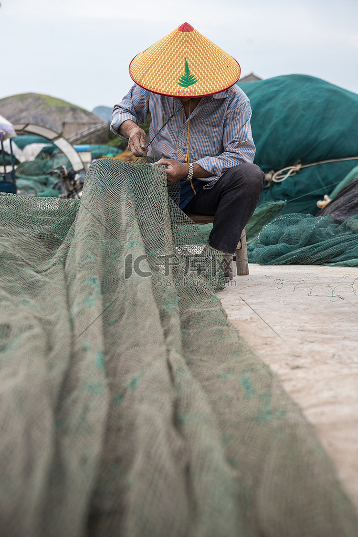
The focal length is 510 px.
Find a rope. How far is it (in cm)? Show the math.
Position in the image: (187, 147)
Endpoints: (189, 100), (194, 194)
Span in pixels = sqrt((194 - 189)^2 + (194 - 100)^2) = 94 px
True span ≈ 37.8 cm
Distance from the camera = focal length * true span / span in pixels = 510 * 37.8 / 94 = 205.1 cm
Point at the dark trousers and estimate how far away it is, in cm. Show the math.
Position in the image: (229, 204)
Endpoints: (210, 245), (249, 164)
Span in pixels = sqrt((249 - 210)^2 + (245 - 164)^2) = 90 px
True span ≈ 34.2 cm
Distance from the camera = focal length * true span / span in pixels = 510 * 34.2 / 90 = 193.8 cm
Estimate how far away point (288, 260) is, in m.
2.771
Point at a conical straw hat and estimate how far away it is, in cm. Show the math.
Position in the image: (184, 65)
Endpoints: (130, 64), (238, 67)
Span in pixels = sqrt((238 - 130)^2 + (67 - 64)^2) = 108 px
True span ≈ 41.5 cm
Distance from the camera = focal length * true span / span in pixels = 510 * 41.5 / 108 = 196.0 cm
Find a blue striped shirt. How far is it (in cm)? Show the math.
Position in the image: (205, 131)
Endpoints: (113, 110), (254, 147)
Span in pixels = sqrt((254 - 113)^2 + (147 - 110)^2) = 146 px
True span ≈ 58.3 cm
Distance from the camera = focal length * true span / span in pixels = 510 * 58.3 / 146 = 203.7 cm
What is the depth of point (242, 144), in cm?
201.4
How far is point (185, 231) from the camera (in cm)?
176.2
